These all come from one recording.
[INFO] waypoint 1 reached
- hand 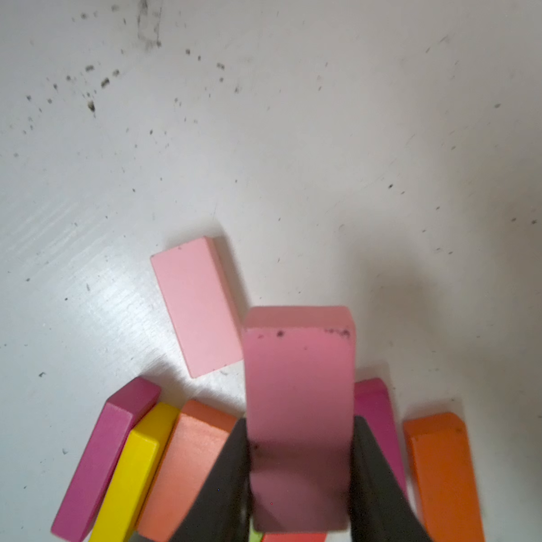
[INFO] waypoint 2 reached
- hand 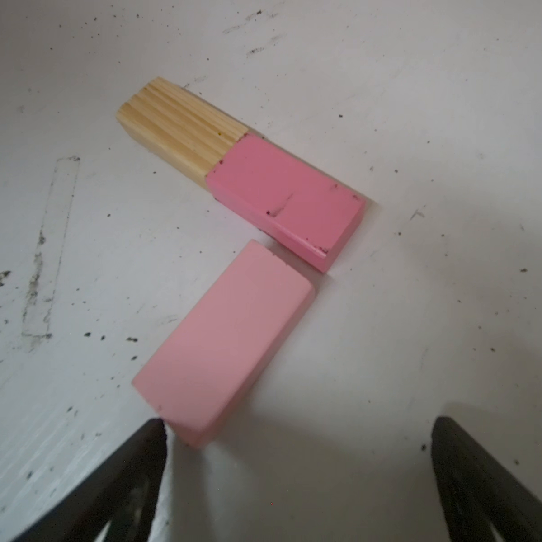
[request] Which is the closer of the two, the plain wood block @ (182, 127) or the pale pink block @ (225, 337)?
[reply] The pale pink block is closer to the camera.
